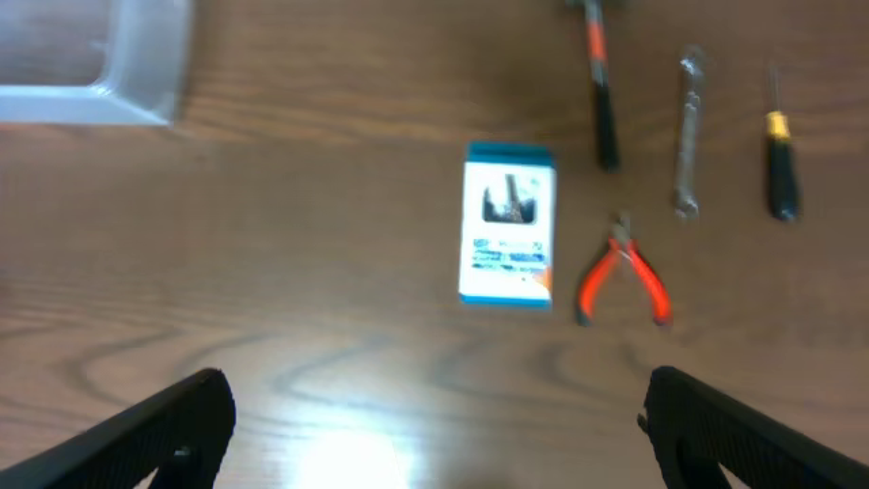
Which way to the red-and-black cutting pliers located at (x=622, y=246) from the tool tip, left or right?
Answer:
Right.
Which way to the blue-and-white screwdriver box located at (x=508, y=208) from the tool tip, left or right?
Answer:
Right.
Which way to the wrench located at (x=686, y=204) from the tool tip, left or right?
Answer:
Right.
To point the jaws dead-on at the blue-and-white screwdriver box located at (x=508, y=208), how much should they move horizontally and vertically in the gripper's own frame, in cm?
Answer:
Right 6.6 centimetres, then down 6.2 centimetres.
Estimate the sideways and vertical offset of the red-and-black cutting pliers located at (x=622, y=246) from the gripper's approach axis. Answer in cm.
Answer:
Right 16.9 centimetres, then down 9.5 centimetres.
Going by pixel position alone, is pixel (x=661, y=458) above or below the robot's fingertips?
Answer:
Below.
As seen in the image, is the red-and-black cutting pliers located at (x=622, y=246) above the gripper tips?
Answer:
Yes.
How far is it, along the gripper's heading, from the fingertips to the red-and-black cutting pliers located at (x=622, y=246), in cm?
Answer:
28.4 centimetres.
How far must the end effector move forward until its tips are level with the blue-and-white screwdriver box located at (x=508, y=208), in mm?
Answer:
291 millimetres.
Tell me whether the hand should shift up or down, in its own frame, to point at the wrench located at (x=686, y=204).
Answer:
Down.
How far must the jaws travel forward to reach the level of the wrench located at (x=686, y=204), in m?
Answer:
0.307 metres.
